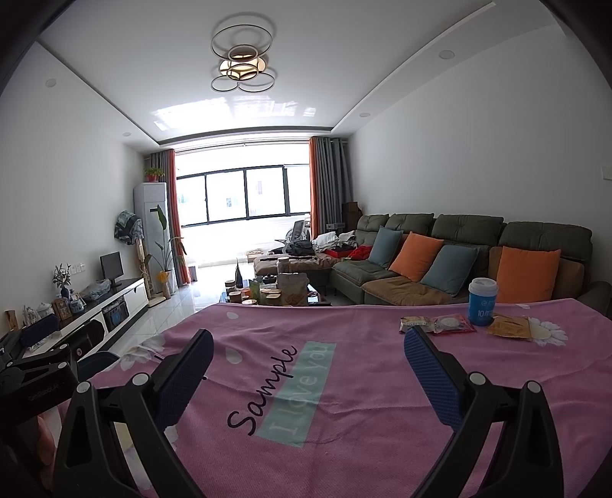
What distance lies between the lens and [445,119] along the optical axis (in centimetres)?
144.6

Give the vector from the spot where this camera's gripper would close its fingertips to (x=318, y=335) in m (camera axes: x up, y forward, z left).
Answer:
(-0.069, 0.219, -0.015)

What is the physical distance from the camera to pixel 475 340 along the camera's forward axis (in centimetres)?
26.5

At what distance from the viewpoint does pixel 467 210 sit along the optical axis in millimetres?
1457

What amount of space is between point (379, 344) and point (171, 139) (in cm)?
366.6

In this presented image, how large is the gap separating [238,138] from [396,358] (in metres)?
3.62

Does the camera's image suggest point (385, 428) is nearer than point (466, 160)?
Yes

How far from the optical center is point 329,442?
0.16m

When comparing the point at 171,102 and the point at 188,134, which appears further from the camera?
the point at 188,134

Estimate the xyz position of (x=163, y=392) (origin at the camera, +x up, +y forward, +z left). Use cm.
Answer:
(-4.4, 6.1, 5.0)

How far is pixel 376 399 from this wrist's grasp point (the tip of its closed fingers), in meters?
0.14

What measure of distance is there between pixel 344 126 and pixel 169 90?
7.771ft

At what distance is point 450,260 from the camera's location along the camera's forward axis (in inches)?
50.80

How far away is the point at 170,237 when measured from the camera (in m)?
2.99

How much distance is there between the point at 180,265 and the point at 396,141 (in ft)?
10.86

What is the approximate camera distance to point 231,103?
203.6 cm

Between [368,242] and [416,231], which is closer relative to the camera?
[416,231]

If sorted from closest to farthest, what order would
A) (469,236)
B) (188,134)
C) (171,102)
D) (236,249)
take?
(469,236), (171,102), (188,134), (236,249)

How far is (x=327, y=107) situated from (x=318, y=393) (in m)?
2.99

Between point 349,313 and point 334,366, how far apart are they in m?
0.15

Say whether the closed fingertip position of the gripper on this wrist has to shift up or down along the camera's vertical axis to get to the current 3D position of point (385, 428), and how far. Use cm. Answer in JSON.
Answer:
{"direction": "down", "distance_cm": 10.7}

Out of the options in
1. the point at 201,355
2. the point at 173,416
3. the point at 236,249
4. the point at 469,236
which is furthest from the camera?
the point at 236,249

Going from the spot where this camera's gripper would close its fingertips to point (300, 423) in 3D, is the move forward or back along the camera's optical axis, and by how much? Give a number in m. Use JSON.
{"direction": "forward", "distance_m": 0.054}

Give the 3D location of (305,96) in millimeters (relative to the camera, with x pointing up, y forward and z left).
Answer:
(1831, 2076, 35)

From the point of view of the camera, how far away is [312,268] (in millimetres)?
2327

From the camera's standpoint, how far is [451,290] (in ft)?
3.95

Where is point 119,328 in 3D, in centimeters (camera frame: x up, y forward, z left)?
(-57.4, 157.0, 170.8)
